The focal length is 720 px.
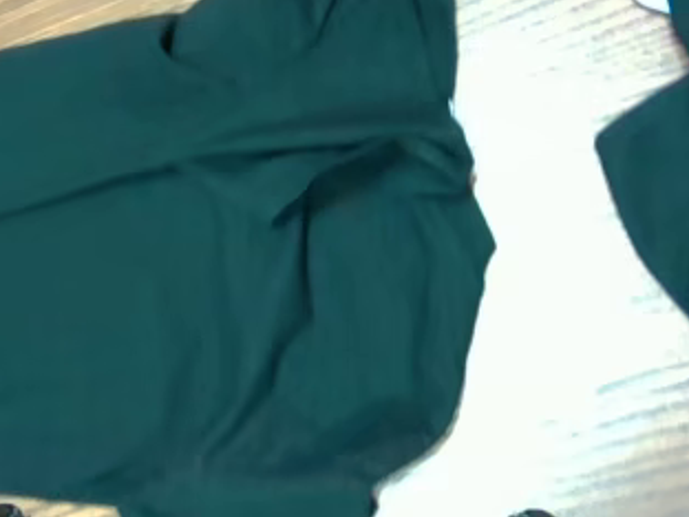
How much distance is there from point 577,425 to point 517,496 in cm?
5.2

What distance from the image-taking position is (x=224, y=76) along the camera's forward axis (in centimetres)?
47.4

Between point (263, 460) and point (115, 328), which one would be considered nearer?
point (263, 460)

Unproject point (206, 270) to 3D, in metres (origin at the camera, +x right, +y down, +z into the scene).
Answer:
(-0.094, 0.008, 0.477)

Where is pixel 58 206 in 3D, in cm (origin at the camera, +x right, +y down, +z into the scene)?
(-21.2, -3.9, 51.3)

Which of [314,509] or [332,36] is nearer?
[314,509]

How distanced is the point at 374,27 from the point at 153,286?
224mm

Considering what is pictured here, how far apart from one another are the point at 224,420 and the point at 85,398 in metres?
0.119

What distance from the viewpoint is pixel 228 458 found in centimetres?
42.6

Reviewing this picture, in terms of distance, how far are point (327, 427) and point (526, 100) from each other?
23.3cm

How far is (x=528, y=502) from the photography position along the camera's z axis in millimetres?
416

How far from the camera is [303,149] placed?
1.483 feet

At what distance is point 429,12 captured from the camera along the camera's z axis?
1.517 feet

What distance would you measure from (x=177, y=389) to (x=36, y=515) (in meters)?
0.142

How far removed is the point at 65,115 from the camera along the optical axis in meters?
0.519

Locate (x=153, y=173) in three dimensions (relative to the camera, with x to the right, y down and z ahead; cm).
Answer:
(-13.6, -6.0, 49.8)

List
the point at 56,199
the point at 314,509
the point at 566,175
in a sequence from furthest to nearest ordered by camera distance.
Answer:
1. the point at 56,199
2. the point at 566,175
3. the point at 314,509

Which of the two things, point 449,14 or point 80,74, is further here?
point 80,74

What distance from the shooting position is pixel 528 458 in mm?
419

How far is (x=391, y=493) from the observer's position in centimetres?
43.2

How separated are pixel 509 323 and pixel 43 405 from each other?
0.323 meters

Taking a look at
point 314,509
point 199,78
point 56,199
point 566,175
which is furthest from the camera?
point 56,199

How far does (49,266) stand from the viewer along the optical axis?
0.506 m
